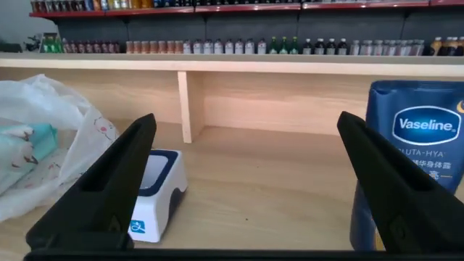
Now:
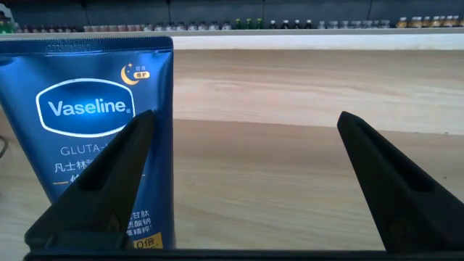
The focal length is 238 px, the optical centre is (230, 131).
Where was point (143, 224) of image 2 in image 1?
hidden
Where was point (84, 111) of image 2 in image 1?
[431, 128]
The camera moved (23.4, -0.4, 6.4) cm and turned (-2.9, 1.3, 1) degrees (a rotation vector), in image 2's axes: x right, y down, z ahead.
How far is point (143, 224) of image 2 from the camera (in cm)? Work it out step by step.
Same point in image 1: hidden, so can't triangulate
Depth ~ 14.8 cm
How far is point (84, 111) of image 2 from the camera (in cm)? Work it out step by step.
Same point in image 1: (431, 128)
Lens distortion: small
With the camera's turn undone = (431, 128) rotated by (2.9, -1.3, -1) degrees = (422, 113)
Parallax in x = 422 - 84 = 338 px
Pixels from centre = 422 - 230 = 192 px
Depth = (focal length * move right - pixels from centre * move ahead) / parallax = (238 * 23.4 - 192 * 6.4) / 338 = (5569.2 - 1228.8) / 338 = 4340.4 / 338 = 12.8 cm
